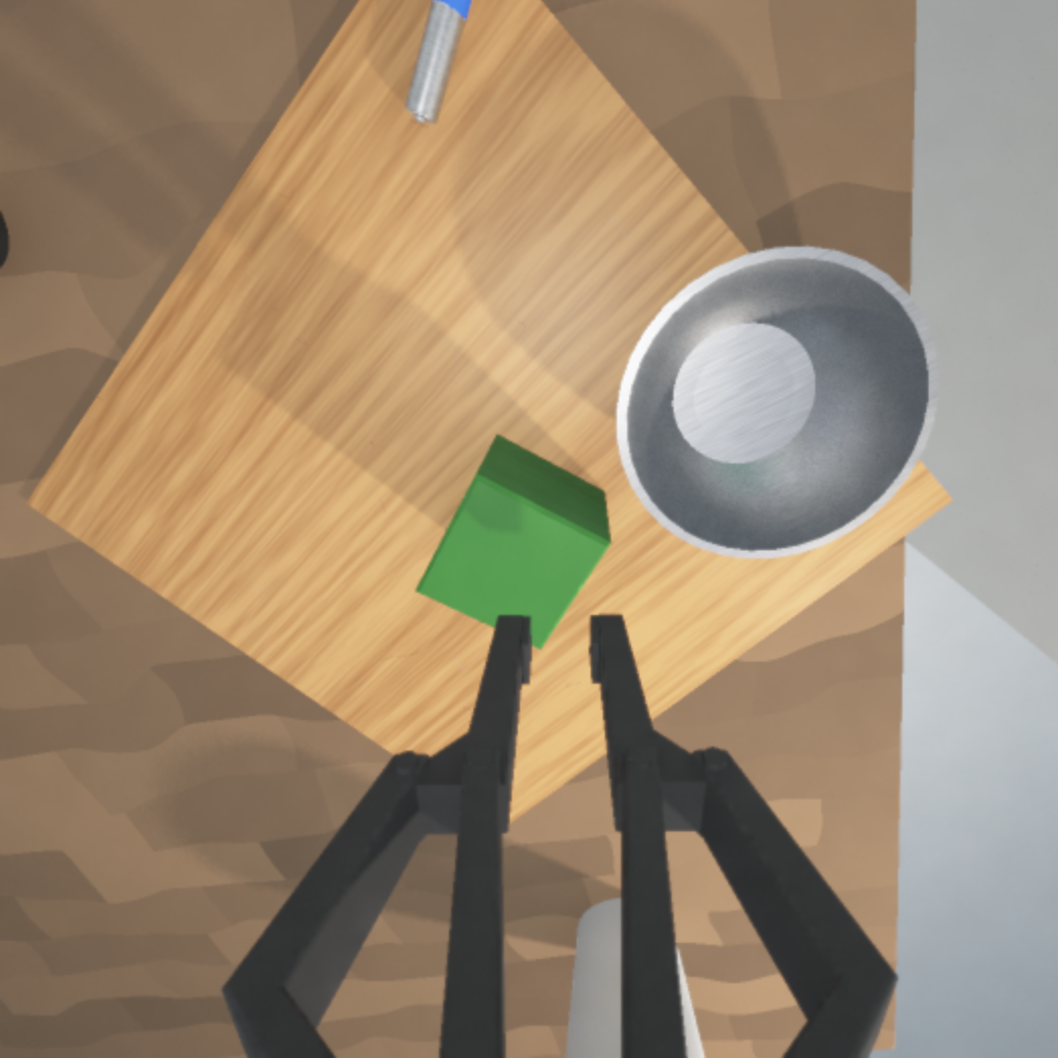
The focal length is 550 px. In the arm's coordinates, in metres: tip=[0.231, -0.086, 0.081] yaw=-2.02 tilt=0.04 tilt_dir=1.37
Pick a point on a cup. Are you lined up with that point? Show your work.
Cup: pixel (603, 988)
Where the gripper would land: (562, 596)
Offset right in the picture ≈ 0.019 m
Offset up in the picture ≈ -0.235 m
Picture right, in the arm's axes = (cos(yaw), sin(yaw)) = (cos(-2.02), sin(-2.02)) = (-0.434, -0.901)
Picture up, in the arm's axes = (-sin(yaw), cos(yaw)) = (0.901, -0.434)
Move = offset right × picture right + offset up × picture up = 0.019 × (-0.434, -0.901) + (-0.235) × (0.901, -0.434) = (-0.220, 0.085) m
New position = tip + move = (0.231, -0.086) + (-0.220, 0.085) = (0.011, -0.001) m
Distance to move = √((-0.220)² + 0.085²) = 0.236 m
Lined up (within 0.02 m)? 0.236 ≥ 0.02, so no
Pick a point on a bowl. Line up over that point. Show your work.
Bowl: pixel (777, 401)
Where the gripper would land: (562, 596)
Offset right in the picture ≈ 0.080 m
Offset up in the picture ≈ 0.057 m
Picture right, in the arm's axes = (cos(yaw), sin(yaw)) = (cos(-2.02), sin(-2.02)) = (-0.434, -0.901)
Picture up, in the arm's axes = (-sin(yaw), cos(yaw)) = (0.901, -0.434)
Move = offset right × picture right + offset up × picture up = 0.080 × (-0.434, -0.901) + 0.057 × (0.901, -0.434) = (0.017, -0.097) m
New position = tip + move = (0.231, -0.086) + (0.017, -0.097) = (0.248, -0.183) m
Distance to move = √(0.017² + (-0.097)²) = 0.098 m
Lined up before the move (within 0.02 m)? 0.098 ≥ 0.02, so no
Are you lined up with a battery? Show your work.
Battery: pixel (444, 29)
Where the gripper would land: (562, 596)
Offset right in the picture ≈ -0.034 m
Offset up in the picture ≈ 0.168 m
Picture right, in the arm's axes = (cos(yaw), sin(yaw)) = (cos(-2.02), sin(-2.02)) = (-0.434, -0.901)
Picture up, in the arm's axes = (-sin(yaw), cos(yaw)) = (0.901, -0.434)
Move = offset right × picture right + offset up × picture up = -0.034 × (-0.434, -0.901) + 0.168 × (0.901, -0.434) = (0.166, -0.042) m
New position = tip + move = (0.231, -0.086) + (0.166, -0.042) = (0.397, -0.128) m
Distance to move = √(0.166² + (-0.042)²) = 0.171 m
Lined up (within 0.02 m)? 0.171 ≥ 0.02, so no
